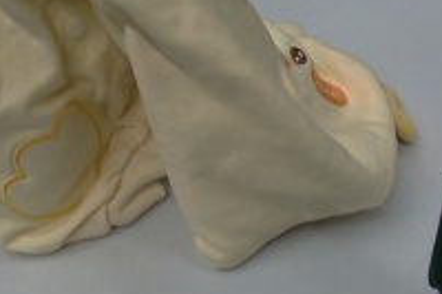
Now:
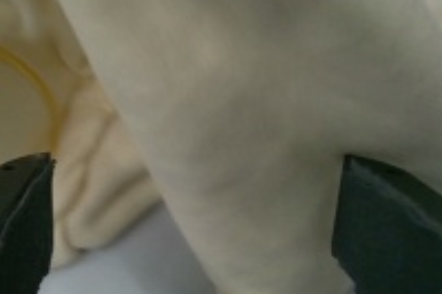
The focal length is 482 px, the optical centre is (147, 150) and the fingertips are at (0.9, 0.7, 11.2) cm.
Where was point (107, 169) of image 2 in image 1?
[132, 177]
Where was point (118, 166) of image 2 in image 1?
[139, 176]
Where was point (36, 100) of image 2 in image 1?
[94, 137]
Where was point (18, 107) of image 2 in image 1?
[85, 139]
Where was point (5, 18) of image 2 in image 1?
[88, 90]
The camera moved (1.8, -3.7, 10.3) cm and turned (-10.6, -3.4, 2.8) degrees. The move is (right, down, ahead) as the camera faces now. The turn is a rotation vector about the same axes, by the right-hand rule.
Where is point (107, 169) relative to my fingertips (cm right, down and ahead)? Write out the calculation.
Match in image 1: (132, 177)
Lens distortion: small
Corrected for the turn = (132, 177) rotated by (10.6, 3.4, -2.8) degrees = (160, 87)
Parallax in y = 87 − 169 = -82 px
Pixels from centre = 87 − 150 = -63 px
Depth = (focal length × move down − pixels from centre × move ahead) ÷ parallax = (482 × (-3.7) − (-63) × 10.3) ÷ (-82) = (-1783.4 − (-648.9)) ÷ (-82) = -1134.5 ÷ (-82) = 13.8 cm
Right of the camera = (x − centre x) × depth ÷ focal length = (107 − 147) × 13.8 ÷ 482 = -1.1 cm
Down from the camera = (y − centre y) × depth ÷ focal length = (169 − 150) × 13.8 ÷ 482 = 0.5 cm
From the fingertips = (right, down, depth) − fingertips = (-1.1, 0.5, 13.8) − (0.9, 0.7, 11.2) = (-2.0, -0.2, 2.6) cm
Between the fingers? no
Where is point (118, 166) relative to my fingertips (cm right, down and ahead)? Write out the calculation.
Match in image 1: (139, 176)
Lens distortion: small
Corrected for the turn = (139, 176) rotated by (10.6, 3.4, -2.8) degrees = (167, 86)
Parallax in y = 86 − 166 = -80 px
Pixels from centre = 86 − 150 = -64 px
Depth = (focal length × move down − pixels from centre × move ahead) ÷ parallax = (482 × (-3.7) − (-64) × 10.3) ÷ (-80) = (-1783.4 − (-659.2)) ÷ (-80) = -1124.2 ÷ (-80) = 14.1 cm
Right of the camera = (x − centre x) × depth ÷ focal length = (118 − 147) × 14.1 ÷ 482 = -0.8 cm
Down from the camera = (y − centre y) × depth ÷ focal length = (166 − 150) × 14.1 ÷ 482 = 0.5 cm
From the fingertips = (right, down, depth) − fingertips = (-0.8, 0.5, 14.1) − (0.9, 0.7, 11.2) = (-1.7, -0.2, 2.9) cm
Between the fingers? no
